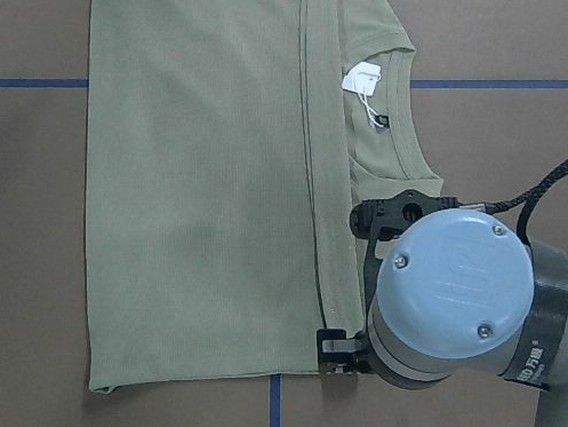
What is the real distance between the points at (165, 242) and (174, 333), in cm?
9.4
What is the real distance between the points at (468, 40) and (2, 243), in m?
0.561
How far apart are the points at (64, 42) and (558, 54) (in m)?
0.567
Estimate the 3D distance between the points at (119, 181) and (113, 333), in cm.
16.4
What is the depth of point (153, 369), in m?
0.772
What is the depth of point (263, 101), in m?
0.880
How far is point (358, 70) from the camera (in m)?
0.901
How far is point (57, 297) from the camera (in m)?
0.816
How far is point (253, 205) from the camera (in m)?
0.839
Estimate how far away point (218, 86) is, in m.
0.889
